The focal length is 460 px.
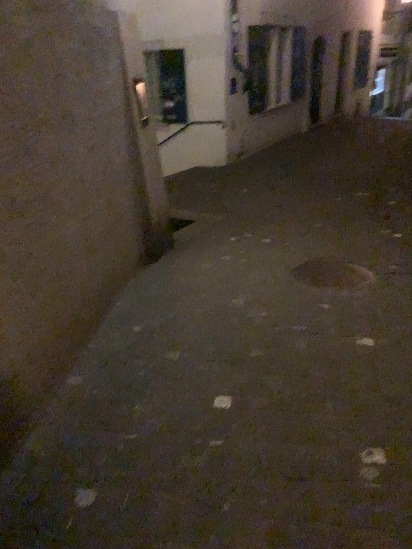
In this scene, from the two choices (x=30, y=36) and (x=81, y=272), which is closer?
(x=30, y=36)

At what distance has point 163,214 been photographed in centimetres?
484

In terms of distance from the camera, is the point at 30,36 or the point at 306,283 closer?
the point at 30,36

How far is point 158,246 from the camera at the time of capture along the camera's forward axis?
4.70m

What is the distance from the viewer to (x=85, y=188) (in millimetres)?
2986

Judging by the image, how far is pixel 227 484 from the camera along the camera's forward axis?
1798mm

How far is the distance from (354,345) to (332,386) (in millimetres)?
534

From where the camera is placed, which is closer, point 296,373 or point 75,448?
point 75,448

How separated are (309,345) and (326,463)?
1.04 m

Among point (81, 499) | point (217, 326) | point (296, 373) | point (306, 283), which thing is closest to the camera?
point (81, 499)

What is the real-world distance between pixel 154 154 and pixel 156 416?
10.5 feet

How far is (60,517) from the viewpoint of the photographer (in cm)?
164

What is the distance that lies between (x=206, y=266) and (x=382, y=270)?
1667mm

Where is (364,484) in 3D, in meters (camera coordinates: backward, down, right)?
(-1.81, 0.85, 0.63)

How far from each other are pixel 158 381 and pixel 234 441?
62cm

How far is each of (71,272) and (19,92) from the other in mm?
1032

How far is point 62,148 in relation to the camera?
256 centimetres

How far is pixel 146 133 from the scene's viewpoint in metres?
4.53

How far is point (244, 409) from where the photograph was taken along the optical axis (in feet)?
7.41

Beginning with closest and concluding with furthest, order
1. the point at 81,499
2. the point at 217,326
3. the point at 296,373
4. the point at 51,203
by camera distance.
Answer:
the point at 81,499 → the point at 51,203 → the point at 296,373 → the point at 217,326

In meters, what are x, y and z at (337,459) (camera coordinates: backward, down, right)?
(-1.95, 0.81, 0.56)

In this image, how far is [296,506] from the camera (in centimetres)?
170

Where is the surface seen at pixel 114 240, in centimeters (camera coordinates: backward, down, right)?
(-366, -23, -73)
